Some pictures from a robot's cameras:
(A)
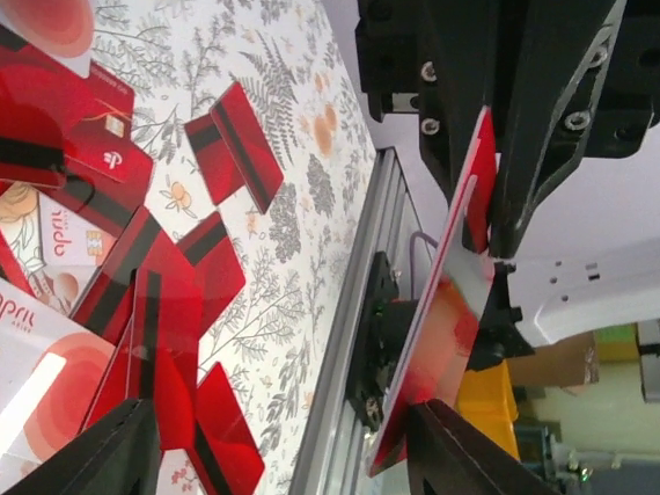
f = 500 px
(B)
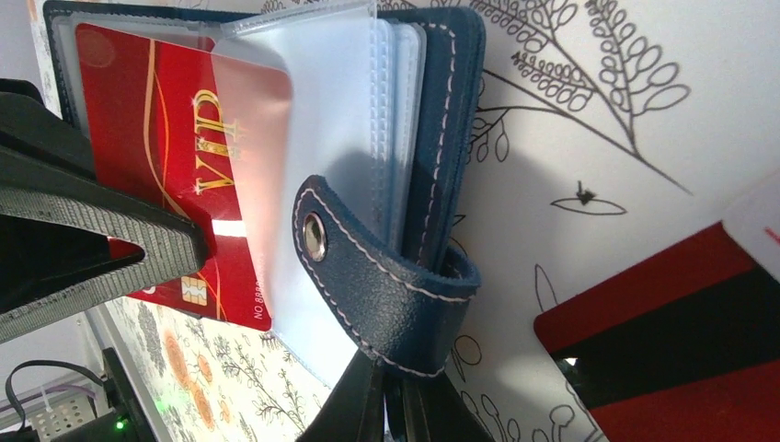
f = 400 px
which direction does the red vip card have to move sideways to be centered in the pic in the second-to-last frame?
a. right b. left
a
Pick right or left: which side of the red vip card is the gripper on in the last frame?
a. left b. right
b
